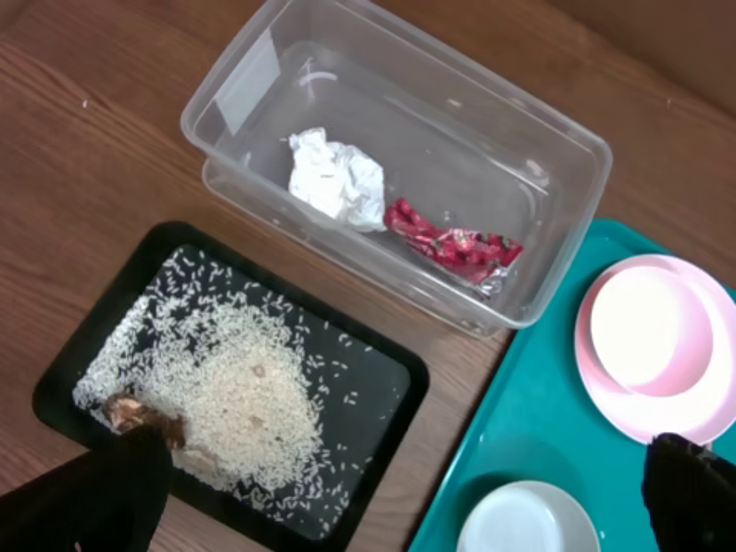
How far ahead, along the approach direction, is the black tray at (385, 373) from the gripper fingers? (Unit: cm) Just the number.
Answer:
29.7
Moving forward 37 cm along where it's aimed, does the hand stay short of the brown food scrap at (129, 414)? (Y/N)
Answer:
N.
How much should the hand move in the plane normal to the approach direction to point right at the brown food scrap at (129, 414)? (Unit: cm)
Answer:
left: 22.6, then down: 20.4
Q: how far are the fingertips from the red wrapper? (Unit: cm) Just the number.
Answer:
35.5
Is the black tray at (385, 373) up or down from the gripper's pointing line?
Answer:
down
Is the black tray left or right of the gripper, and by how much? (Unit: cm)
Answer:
left: 2.1
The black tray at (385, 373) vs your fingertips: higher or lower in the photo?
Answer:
Higher.
